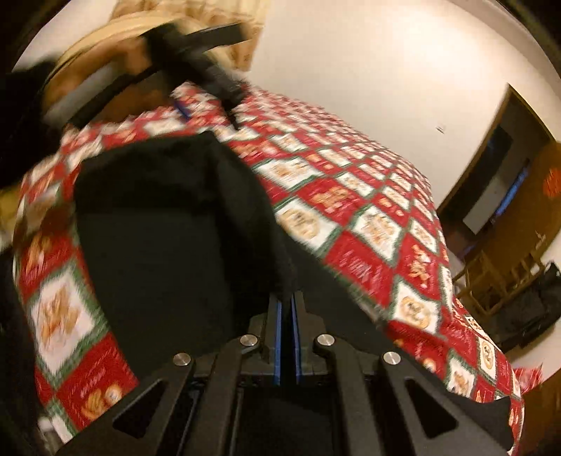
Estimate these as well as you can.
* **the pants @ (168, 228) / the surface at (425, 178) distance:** 51.3 inches
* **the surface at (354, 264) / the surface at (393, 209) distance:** 9.6 inches
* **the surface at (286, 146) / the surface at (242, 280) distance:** 15.3 inches
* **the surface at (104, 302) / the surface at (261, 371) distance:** 4.7 inches
